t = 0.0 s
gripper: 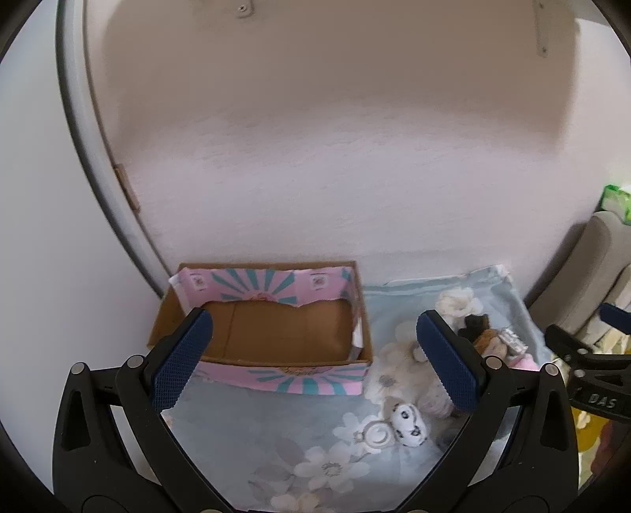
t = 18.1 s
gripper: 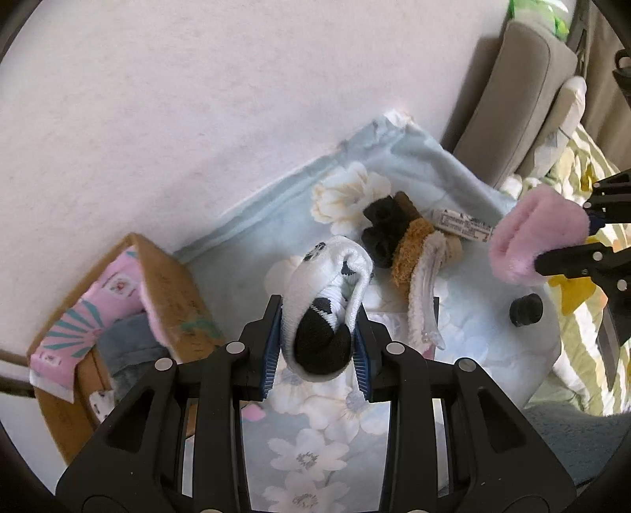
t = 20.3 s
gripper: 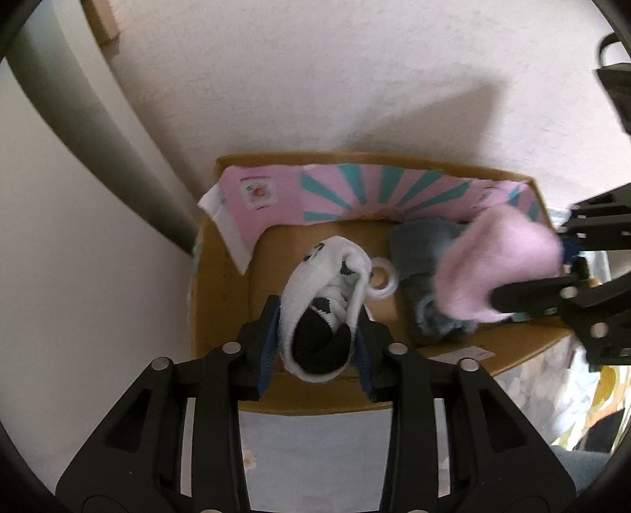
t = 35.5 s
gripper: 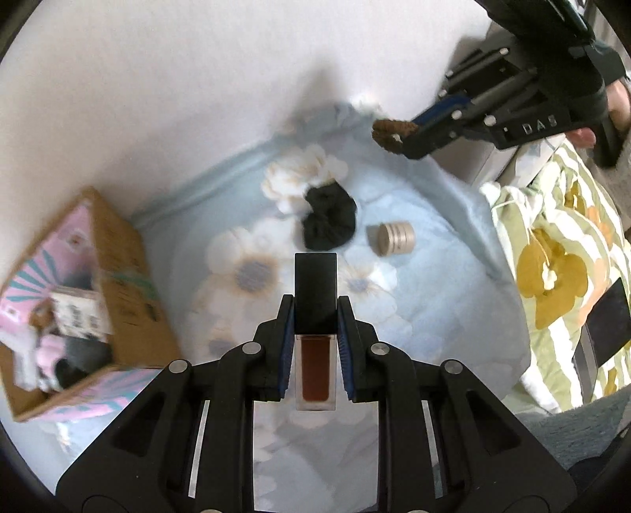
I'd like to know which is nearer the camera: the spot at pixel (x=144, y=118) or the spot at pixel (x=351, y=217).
the spot at pixel (x=144, y=118)
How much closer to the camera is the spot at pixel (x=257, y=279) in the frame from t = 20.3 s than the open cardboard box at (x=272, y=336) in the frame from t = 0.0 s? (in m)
0.170 m
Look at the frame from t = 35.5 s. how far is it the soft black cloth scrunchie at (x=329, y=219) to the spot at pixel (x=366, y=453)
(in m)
about 0.274 m
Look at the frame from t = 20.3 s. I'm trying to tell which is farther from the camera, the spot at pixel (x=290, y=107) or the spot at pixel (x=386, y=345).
the spot at pixel (x=290, y=107)
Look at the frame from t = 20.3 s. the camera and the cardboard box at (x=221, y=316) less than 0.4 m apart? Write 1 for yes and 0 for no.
1
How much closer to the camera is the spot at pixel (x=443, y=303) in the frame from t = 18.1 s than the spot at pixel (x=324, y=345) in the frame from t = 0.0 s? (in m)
0.170 m
